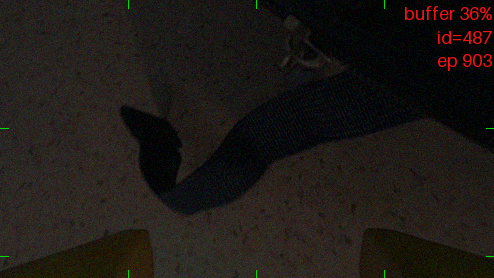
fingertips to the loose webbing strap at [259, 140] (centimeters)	7
